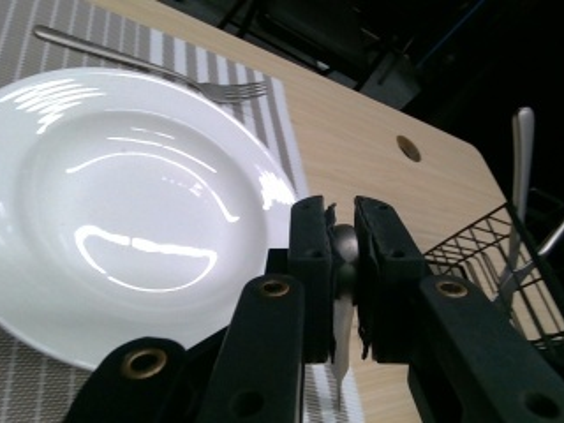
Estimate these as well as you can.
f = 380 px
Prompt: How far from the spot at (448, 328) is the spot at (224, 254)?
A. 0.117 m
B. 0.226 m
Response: B

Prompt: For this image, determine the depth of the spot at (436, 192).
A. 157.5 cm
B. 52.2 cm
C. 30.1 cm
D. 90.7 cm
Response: B

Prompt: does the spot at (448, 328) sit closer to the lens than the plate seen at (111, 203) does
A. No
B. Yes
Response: B

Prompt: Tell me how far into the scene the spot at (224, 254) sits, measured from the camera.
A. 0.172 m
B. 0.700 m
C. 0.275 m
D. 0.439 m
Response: C

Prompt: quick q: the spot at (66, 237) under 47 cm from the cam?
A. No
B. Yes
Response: B

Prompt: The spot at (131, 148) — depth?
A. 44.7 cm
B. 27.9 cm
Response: B

